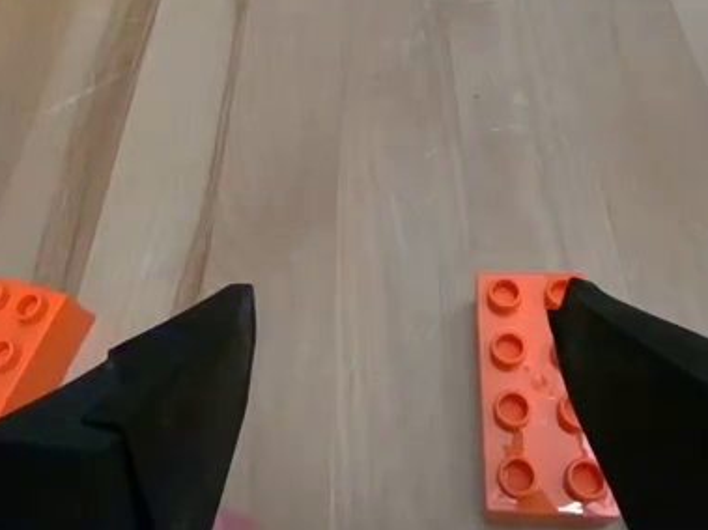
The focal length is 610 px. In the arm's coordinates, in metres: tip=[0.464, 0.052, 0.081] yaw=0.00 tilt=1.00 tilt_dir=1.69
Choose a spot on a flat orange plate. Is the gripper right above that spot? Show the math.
Flat orange plate: at (537, 404)
Spot straight below the gripper: (438, 430)
Offset right in the image ≈ 0.027 m
Offset up in the image ≈ 0.000 m
Image right, in the arm's axes = (cos(yaw), sin(yaw)) = (cos(0.00), sin(0.00)) = (1.000, 0.000)
Image up, in the arm's axes = (-sin(yaw), cos(yaw)) = (0.000, 1.000)
Move = offset right × image right + offset up × image up = 0.027 × (1.000, 0.000) + 0.000 × (0.000, 1.000) = (0.027, 0.000) m
Goal = tip + move = (0.464, 0.052) + (0.027, 0.000) = (0.491, 0.052) m
Distance to move = √(0.027² + 0.000²) = 0.027 m
Lined up (within 0.02 m)? 0.027 ≥ 0.02, so no
